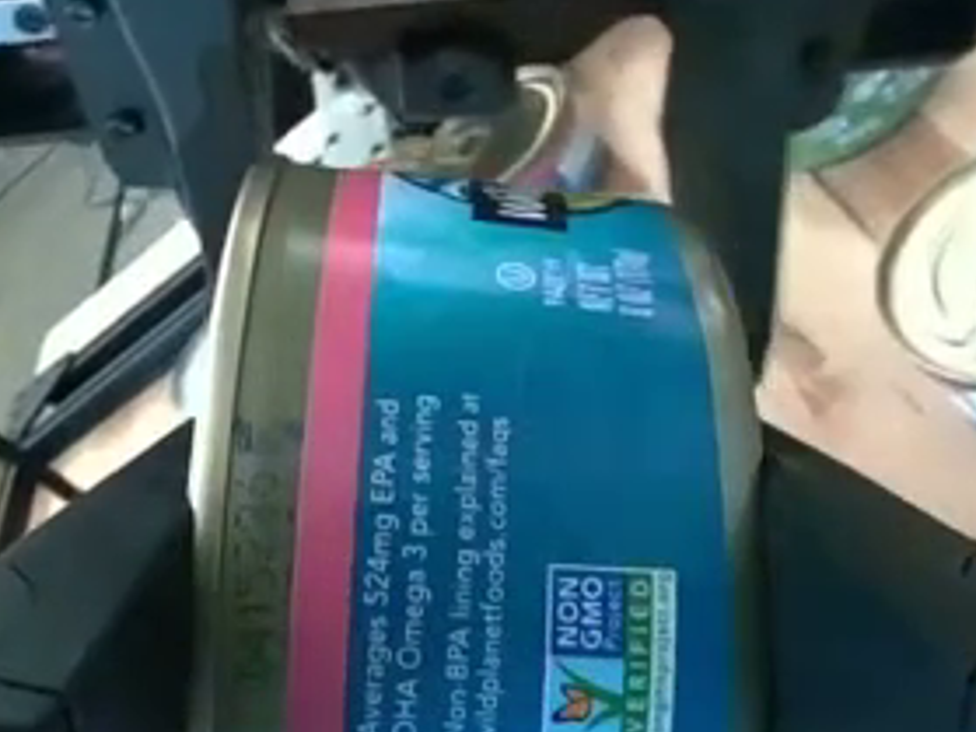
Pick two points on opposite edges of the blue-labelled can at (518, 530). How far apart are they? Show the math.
Real size ≈ 4.0 cm
Endpoints: (197, 530), (746, 530)
Size in pixels = 746 - 197 = 549 px
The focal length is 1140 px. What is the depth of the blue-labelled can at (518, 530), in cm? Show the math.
Distance = focal length × real size / size in pixels = 1140 × 4.0 / 549 = 8.3 cm
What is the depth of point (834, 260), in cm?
39.7
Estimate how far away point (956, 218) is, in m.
0.32
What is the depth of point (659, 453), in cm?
8.5
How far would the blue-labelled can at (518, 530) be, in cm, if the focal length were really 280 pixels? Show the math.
Distance = focal length × real size / size in pixels = 280 × 4.0 / 549 = 2.0 cm
